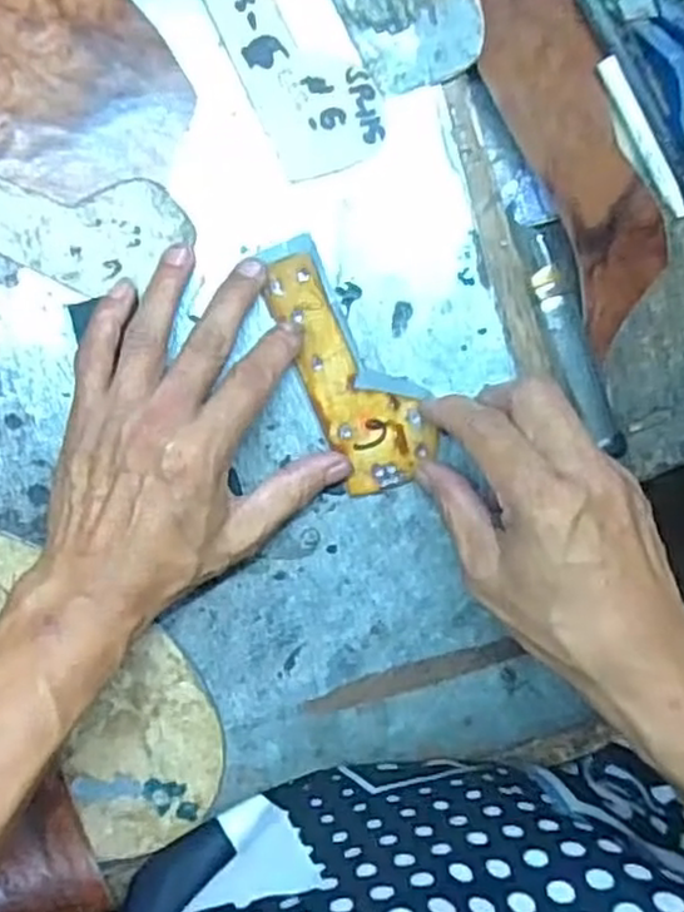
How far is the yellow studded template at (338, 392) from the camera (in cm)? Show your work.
Edge pixels: (296, 238), (401, 484)
Real size: about 12.6 cm
Size in pixels = sqrt((401 - 296)^2 + (484 - 238)^2) = 267 px
Focal length: about 850 px
Depth = focal length * real size / size in pixels = 850 * 12.6 / 267 = 40.1 cm
